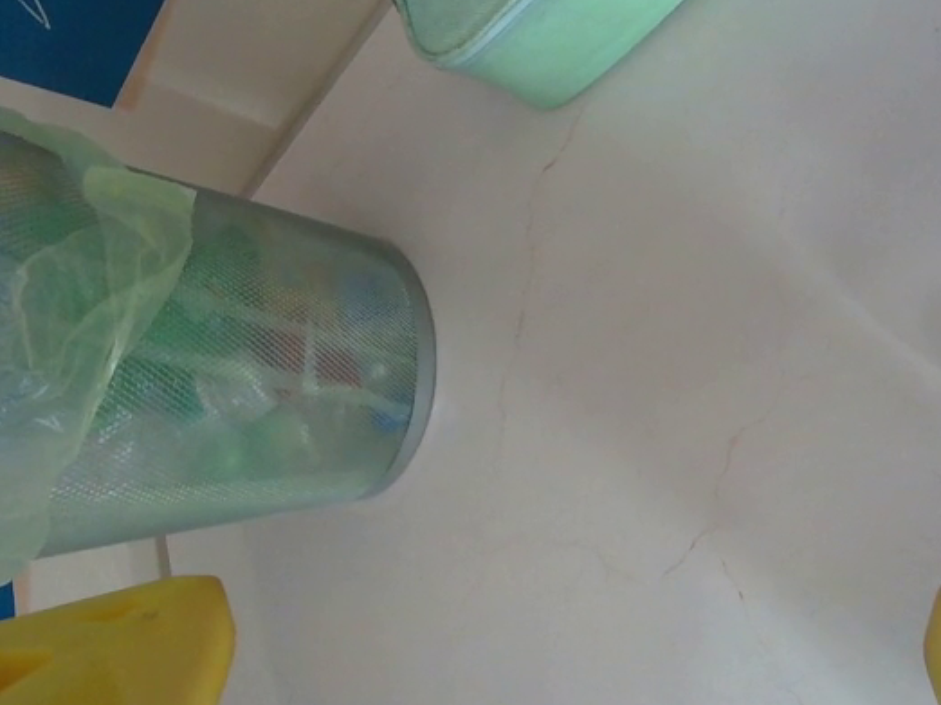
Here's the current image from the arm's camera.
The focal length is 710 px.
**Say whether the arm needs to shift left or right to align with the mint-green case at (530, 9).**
left

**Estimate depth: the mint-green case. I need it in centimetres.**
35.6 centimeters

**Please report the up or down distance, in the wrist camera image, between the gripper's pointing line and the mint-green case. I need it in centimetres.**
up by 7.1 centimeters

